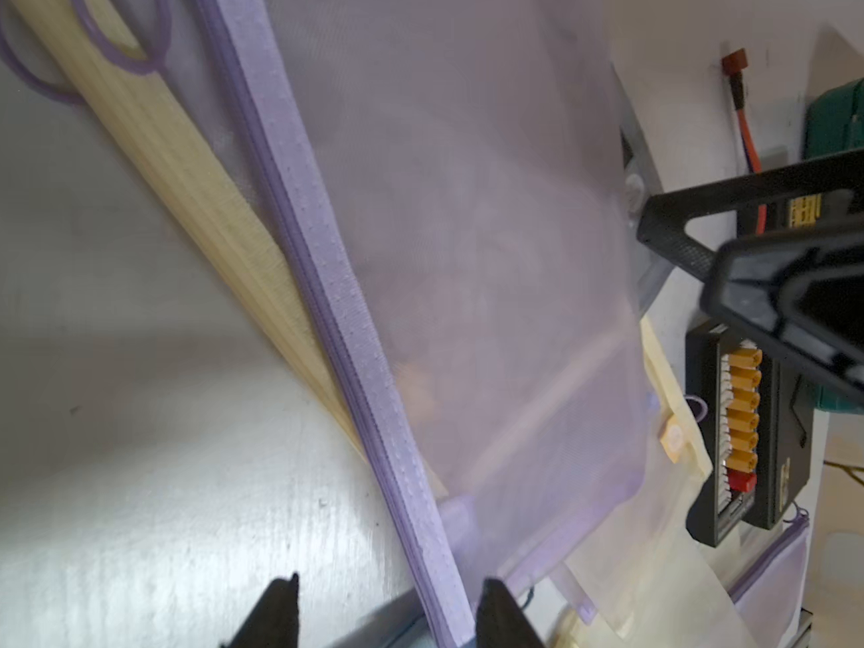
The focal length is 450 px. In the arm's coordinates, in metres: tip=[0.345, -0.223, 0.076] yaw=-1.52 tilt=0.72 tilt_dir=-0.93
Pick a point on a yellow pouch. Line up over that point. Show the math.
Yellow pouch: pixel (194, 182)
Spot straight below the gripper: (275, 501)
Error right in the picture ≈ -0.023 m
Error up in the picture ≈ 0.089 m
Picture right, in the arm's axes = (cos(yaw), sin(yaw)) = (cos(-1.52), sin(-1.52)) = (0.051, -0.999)
Picture up, in the arm's axes = (-sin(yaw), cos(yaw)) = (0.999, 0.051)
Move = error right × picture right + error up × picture up = -0.023 × (0.051, -0.999) + 0.089 × (0.999, 0.051) = (0.088, 0.028) m
Goal = tip + move = (0.345, -0.223) + (0.088, 0.028) = (0.433, -0.195) m
Length of the move = √(0.088² + 0.028²) = 0.092 m
Lined up already (within 0.02 m)? 0.092 ≥ 0.02, so no
